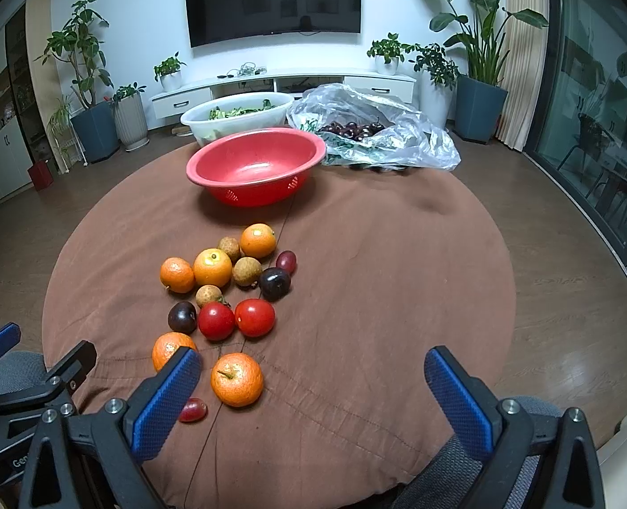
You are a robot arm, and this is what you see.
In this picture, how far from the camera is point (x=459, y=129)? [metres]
1.83 m
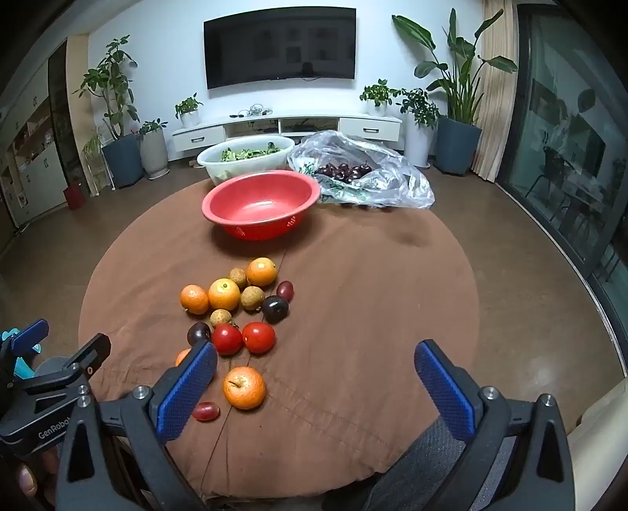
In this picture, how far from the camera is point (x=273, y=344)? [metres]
0.24 m
